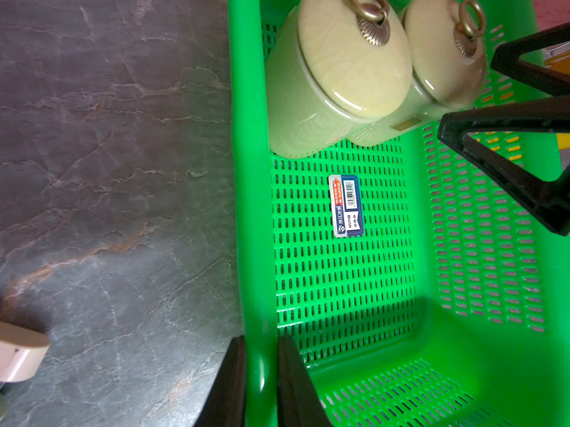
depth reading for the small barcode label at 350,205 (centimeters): 24
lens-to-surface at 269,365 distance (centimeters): 9
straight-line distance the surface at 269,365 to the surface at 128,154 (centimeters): 16
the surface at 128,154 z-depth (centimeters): 16
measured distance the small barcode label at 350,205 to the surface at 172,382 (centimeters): 20
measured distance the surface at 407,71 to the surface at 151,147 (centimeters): 17
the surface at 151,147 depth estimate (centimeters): 17
